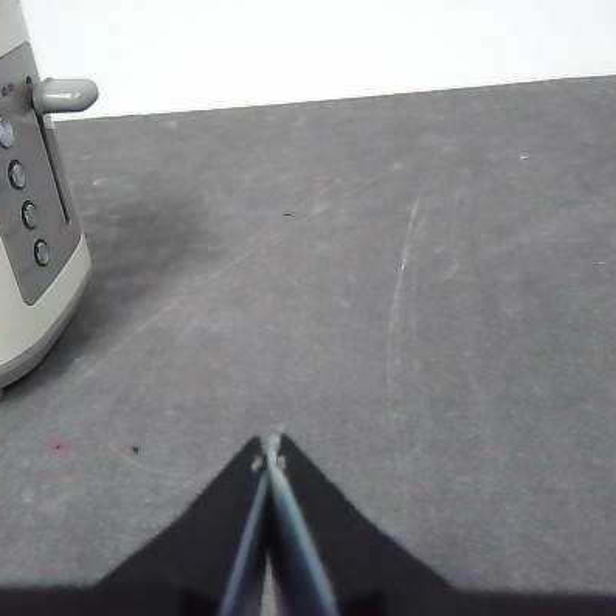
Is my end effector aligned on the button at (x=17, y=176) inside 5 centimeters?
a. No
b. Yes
a. No
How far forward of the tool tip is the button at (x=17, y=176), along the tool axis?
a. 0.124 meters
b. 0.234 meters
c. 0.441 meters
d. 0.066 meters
b. 0.234 meters
